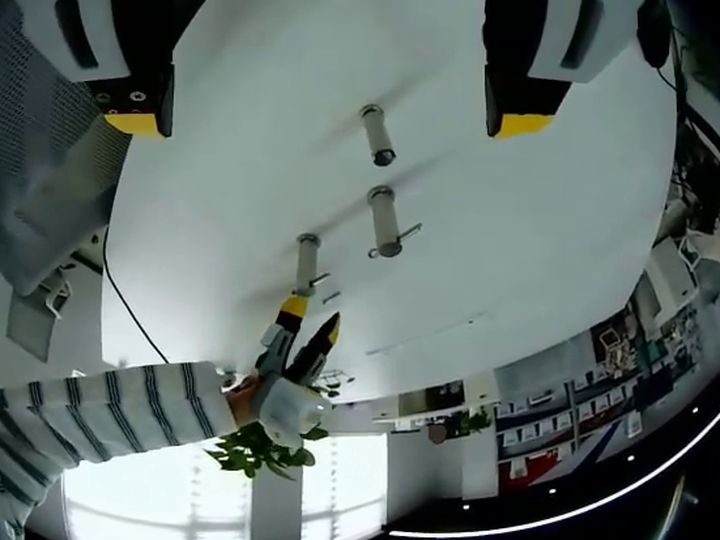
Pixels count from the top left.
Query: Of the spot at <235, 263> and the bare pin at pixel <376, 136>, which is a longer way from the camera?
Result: spot at <235, 263>
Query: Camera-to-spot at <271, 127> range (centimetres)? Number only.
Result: 18.6
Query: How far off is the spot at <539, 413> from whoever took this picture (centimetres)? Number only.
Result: 357.1
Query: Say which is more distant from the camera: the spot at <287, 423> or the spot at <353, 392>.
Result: spot at <353, 392>
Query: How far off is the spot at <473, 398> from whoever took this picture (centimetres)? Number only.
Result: 252.8
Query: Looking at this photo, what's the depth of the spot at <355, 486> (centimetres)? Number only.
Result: 287.9
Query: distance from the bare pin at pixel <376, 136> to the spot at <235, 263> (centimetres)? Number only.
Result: 25.1
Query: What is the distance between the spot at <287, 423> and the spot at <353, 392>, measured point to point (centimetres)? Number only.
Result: 88.9
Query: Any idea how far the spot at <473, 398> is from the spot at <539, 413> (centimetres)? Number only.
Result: 248.9
